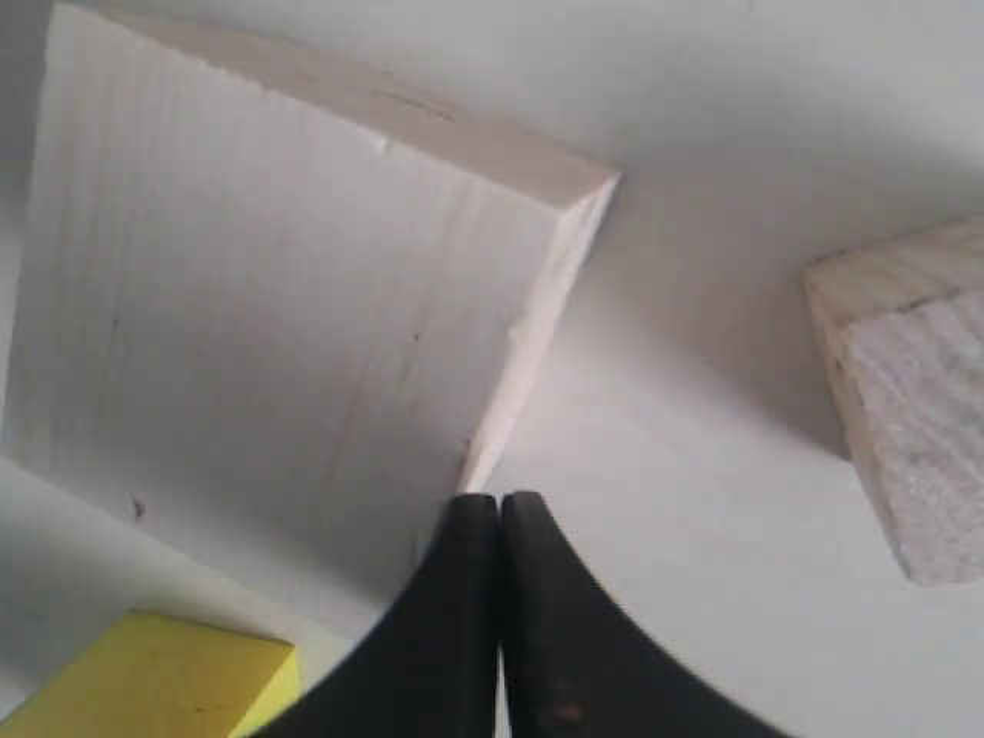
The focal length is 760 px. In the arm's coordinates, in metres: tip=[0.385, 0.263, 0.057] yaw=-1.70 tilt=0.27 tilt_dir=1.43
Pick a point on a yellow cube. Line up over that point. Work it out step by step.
Yellow cube: at (156, 677)
Spot straight below the gripper: (574, 376)
Gap right in the picture ~ -0.114 m
Gap up in the picture ~ -0.102 m
Picture right, in the arm's axes = (cos(yaw), sin(yaw)) = (cos(-1.70), sin(-1.70)) = (-0.129, -0.992)
Picture up, in the arm's axes = (-sin(yaw), cos(yaw)) = (0.992, -0.129)
Move = gap right * picture right + gap up * picture up = -0.114 * (-0.129, -0.992) + (-0.102) * (0.992, -0.129) = (-0.086, 0.126) m
Target = tip + move = (0.385, 0.263) + (-0.086, 0.126) = (0.299, 0.389) m
Distance to move = sqrt((-0.086)**2 + 0.126**2) = 0.153 m
Lined up before the move (within 0.02 m)? 0.153 >= 0.02, so no
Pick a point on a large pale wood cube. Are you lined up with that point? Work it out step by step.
Large pale wood cube: at (294, 294)
Spot straight below the gripper: (574, 376)
Gap right in the picture ~ -0.033 m
Gap up in the picture ~ 0.040 m
Picture right, in the arm's axes = (cos(yaw), sin(yaw)) = (cos(-1.70), sin(-1.70)) = (-0.129, -0.992)
Picture up, in the arm's axes = (-sin(yaw), cos(yaw)) = (0.992, -0.129)
Move = gap right * picture right + gap up * picture up = -0.033 * (-0.129, -0.992) + 0.040 * (0.992, -0.129) = (0.044, 0.028) m
Target = tip + move = (0.385, 0.263) + (0.044, 0.028) = (0.429, 0.291) m
Distance to move = sqrt(0.044**2 + 0.028**2) = 0.052 m
Lined up (within 0.02 m)? 0.052 >= 0.02, so no
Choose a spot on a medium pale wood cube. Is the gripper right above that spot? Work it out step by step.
Medium pale wood cube: at (910, 417)
Spot straight below the gripper: (574, 376)
Gap right in the picture ~ 0.060 m
Gap up in the picture ~ 0.022 m (measured in the arm's xy plane; from this camera angle, the point appears below the landing spot)
Picture right, in the arm's axes = (cos(yaw), sin(yaw)) = (cos(-1.70), sin(-1.70)) = (-0.129, -0.992)
Picture up, in the arm's axes = (-sin(yaw), cos(yaw)) = (0.992, -0.129)
Move = gap right * picture right + gap up * picture up = 0.060 * (-0.129, -0.992) + 0.022 * (0.992, -0.129) = (0.014, -0.062) m
Target = tip + move = (0.385, 0.263) + (0.014, -0.062) = (0.399, 0.201) m
Distance to move = sqrt(0.014**2 + (-0.062)**2) = 0.064 m
Lined up (within 0.02 m)? 0.064 >= 0.02, so no
